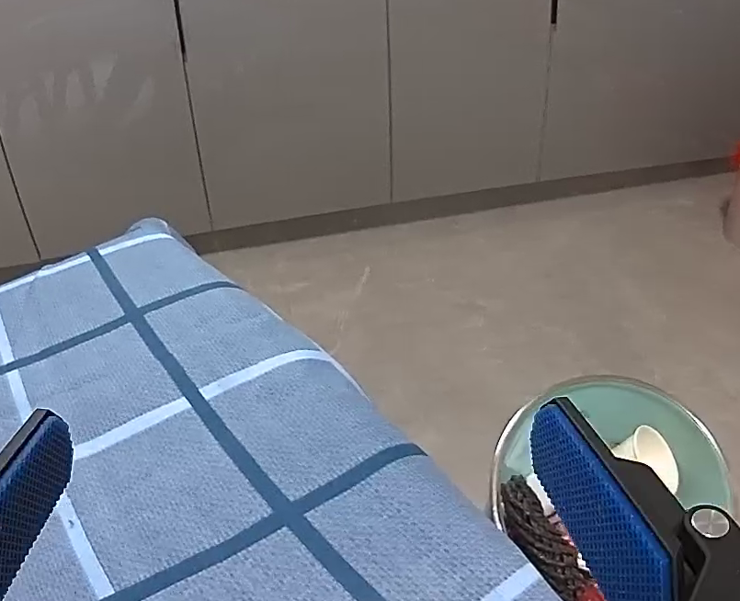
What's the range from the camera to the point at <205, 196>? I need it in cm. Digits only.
122.2
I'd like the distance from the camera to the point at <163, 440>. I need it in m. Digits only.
0.323
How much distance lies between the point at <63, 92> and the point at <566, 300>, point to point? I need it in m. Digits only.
1.163
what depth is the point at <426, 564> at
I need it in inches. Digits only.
10.4
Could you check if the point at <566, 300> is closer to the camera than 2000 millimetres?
Yes.
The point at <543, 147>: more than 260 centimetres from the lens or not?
No.
